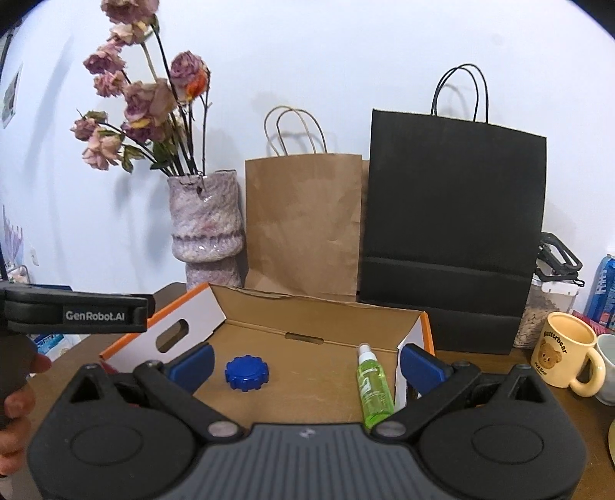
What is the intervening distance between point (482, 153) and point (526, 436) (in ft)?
1.192

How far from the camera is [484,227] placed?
32.2 cm

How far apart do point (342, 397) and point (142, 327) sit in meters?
0.243

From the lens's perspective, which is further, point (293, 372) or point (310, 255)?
point (310, 255)

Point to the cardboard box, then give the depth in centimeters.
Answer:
(269, 369), 35.7 centimeters

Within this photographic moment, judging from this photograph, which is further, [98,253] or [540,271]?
[98,253]

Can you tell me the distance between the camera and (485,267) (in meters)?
0.337

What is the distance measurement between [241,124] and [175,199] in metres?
0.192

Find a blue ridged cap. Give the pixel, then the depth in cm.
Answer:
(246, 373), 32.0 cm

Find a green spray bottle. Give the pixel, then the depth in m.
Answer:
(374,389), 0.278 m

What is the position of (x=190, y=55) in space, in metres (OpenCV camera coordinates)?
(-0.159, -0.297, 0.270)

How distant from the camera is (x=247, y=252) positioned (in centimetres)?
51.5

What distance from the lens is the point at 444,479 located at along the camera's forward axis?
0.038 metres

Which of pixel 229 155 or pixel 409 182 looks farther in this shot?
pixel 229 155

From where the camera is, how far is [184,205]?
42.3 cm

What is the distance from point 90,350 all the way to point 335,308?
402 mm

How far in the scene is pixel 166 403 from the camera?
0.063m

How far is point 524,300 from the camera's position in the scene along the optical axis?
0.327m

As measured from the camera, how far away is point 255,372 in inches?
12.73

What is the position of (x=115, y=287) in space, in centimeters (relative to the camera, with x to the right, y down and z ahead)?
(-62.2, 2.9, 76.6)
